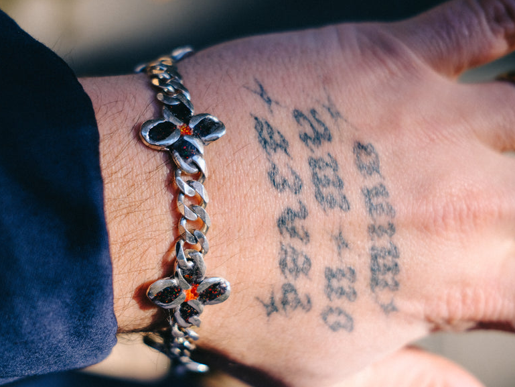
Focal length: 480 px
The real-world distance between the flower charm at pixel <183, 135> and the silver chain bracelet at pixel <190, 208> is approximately 17 millimeters.
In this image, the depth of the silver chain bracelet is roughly 111 millimeters.
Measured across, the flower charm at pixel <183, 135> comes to 18 millimeters.
